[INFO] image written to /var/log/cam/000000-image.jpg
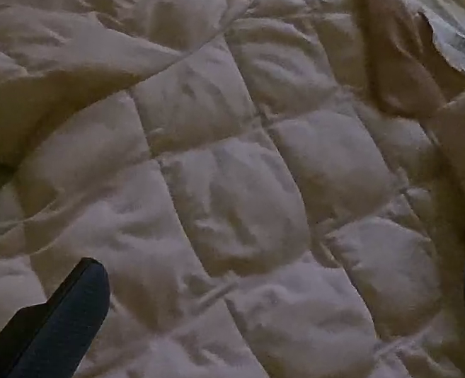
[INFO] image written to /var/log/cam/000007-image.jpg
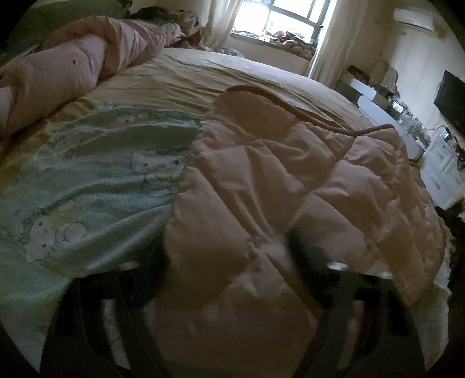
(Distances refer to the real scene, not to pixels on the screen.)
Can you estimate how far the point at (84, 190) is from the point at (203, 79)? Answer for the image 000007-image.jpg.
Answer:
Just about 56.3 cm.
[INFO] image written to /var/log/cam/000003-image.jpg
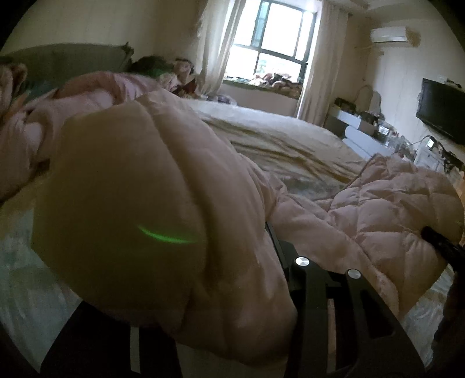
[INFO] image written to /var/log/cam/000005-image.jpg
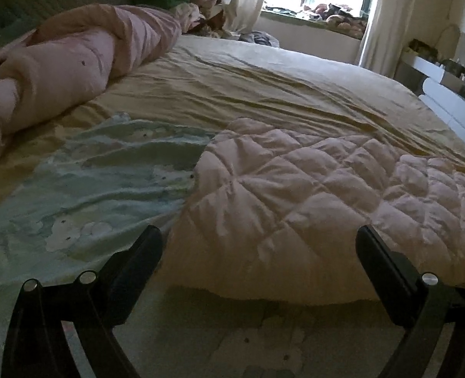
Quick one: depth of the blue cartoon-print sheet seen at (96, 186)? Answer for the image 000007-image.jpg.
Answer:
I'd say 20.4 cm.
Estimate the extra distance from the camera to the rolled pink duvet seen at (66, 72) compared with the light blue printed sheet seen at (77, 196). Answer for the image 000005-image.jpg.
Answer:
About 10.3 cm further away.
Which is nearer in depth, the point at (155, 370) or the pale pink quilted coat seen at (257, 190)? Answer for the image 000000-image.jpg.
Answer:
The point at (155, 370), I think.
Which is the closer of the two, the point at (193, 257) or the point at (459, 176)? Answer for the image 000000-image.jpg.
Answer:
That's the point at (193, 257).
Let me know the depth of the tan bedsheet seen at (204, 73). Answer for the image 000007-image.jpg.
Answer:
About 65.7 cm.
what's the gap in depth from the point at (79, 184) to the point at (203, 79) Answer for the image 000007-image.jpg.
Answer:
Estimated 38.0 cm.
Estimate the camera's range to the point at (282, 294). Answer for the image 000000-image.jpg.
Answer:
It's 20.6 cm away.
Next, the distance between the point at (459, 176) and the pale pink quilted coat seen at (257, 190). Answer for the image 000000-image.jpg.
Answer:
Around 15.2 cm.
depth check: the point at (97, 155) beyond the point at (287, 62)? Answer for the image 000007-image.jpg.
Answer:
No.
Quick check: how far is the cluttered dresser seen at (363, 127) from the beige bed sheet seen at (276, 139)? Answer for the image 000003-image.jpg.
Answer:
I get 177.2 cm.
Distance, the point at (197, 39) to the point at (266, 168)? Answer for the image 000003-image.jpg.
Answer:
About 263.0 cm, straight-line.
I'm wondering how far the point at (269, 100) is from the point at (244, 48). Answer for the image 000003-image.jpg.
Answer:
126.1 cm or so.
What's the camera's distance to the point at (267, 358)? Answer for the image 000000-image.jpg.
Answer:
Maybe 18.5 cm.
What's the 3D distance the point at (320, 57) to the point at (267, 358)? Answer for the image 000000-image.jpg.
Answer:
Roughly 20.9 cm.
